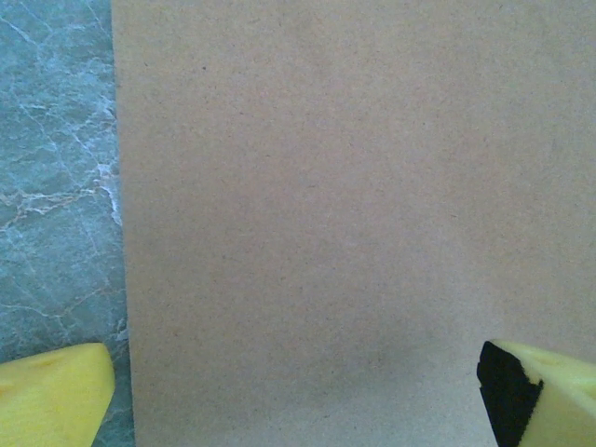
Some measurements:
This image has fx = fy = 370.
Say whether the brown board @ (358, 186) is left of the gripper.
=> no
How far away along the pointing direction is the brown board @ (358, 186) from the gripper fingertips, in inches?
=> approx. 1.3 in
